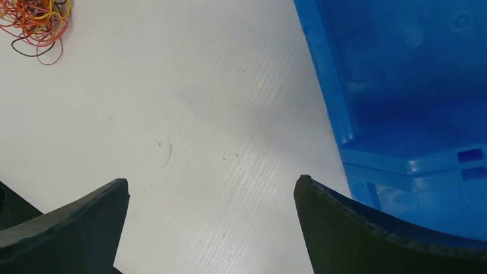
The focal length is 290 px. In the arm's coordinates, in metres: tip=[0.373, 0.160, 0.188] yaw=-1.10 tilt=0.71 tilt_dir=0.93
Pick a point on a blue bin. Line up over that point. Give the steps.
Blue bin: at (401, 39)
Spot straight below the gripper: (268, 123)
Error right in the image ≈ 0.113 m
Error up in the image ≈ 0.081 m
Image right, in the arm's axes = (cos(yaw), sin(yaw)) = (cos(-1.10), sin(-1.10)) = (0.454, -0.891)
Image up, in the arm's axes = (-sin(yaw), cos(yaw)) = (0.891, 0.454)
Move = error right · image right + error up · image up = 0.113 · (0.454, -0.891) + 0.081 · (0.891, 0.454) = (0.123, -0.064) m
Target = tip + move = (0.373, 0.160) + (0.123, -0.064) = (0.496, 0.096) m
Length of the move = √(0.123² + (-0.064)²) = 0.139 m
Lined up already (within 0.02 m)? 0.139 ≥ 0.02, so no
